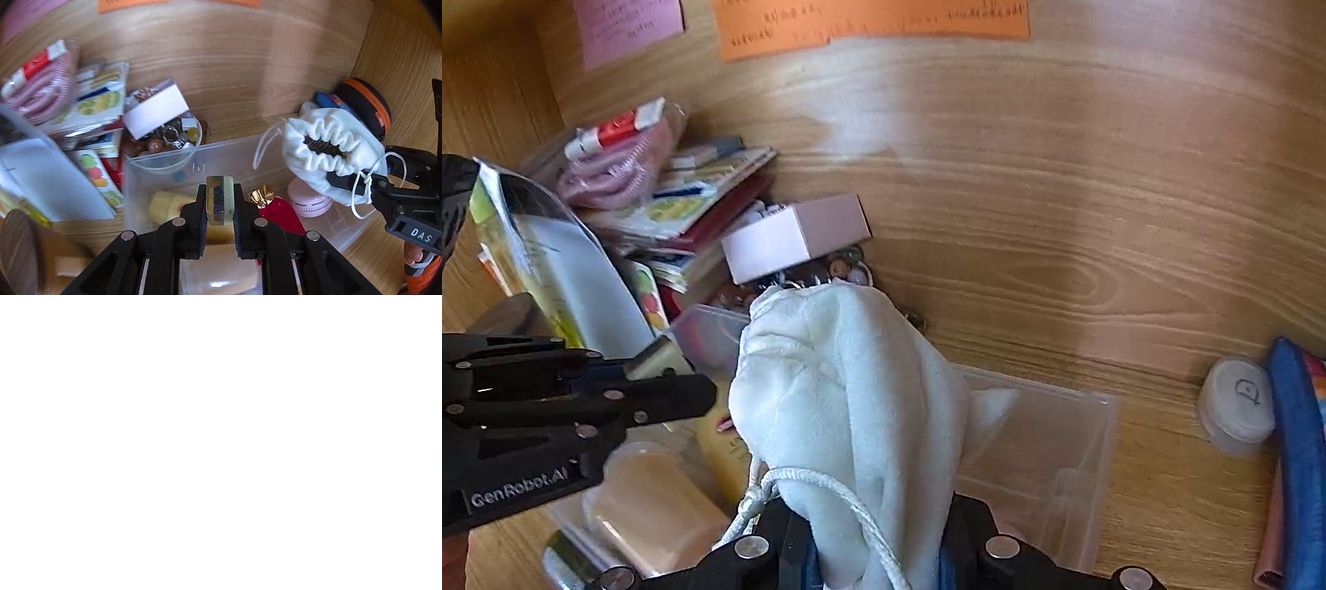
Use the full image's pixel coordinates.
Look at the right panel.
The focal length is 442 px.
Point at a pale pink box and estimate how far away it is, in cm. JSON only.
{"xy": [799, 237], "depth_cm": 24.7}
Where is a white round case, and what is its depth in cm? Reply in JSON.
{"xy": [1236, 406], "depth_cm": 20.9}
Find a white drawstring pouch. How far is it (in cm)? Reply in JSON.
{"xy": [850, 424], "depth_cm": 9.1}
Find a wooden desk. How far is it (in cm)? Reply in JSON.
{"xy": [1093, 223], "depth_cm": 23.4}
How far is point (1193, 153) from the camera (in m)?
0.174
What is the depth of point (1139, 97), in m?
0.171
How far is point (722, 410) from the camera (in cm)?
26.5
